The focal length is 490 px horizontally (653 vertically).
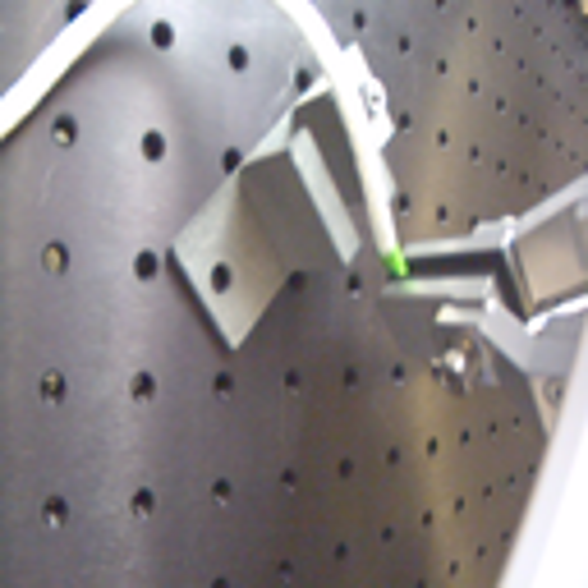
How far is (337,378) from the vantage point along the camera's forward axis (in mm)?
168

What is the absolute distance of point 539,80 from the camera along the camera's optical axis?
261mm

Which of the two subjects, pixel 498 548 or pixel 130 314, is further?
pixel 498 548

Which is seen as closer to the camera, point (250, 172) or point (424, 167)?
point (250, 172)

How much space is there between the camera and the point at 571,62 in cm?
29.2

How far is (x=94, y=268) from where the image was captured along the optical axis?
0.12 metres

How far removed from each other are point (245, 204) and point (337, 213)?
1.15 inches

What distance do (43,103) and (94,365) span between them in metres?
0.05

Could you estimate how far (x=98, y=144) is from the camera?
117mm

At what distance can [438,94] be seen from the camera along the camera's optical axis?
0.20 metres

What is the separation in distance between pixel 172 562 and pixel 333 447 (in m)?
0.06

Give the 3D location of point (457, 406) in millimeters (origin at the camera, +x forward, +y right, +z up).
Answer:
(212, 73, -38)

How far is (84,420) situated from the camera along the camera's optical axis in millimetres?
117

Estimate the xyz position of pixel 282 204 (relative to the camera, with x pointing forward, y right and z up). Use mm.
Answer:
(133, -4, 19)

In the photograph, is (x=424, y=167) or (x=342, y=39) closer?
(x=342, y=39)

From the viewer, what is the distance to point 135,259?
0.14 metres

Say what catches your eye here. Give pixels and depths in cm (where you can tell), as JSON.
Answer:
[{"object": "green band", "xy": [397, 264]}, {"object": "fixture", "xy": [273, 218], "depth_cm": 14.0}]

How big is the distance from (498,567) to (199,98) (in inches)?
9.61
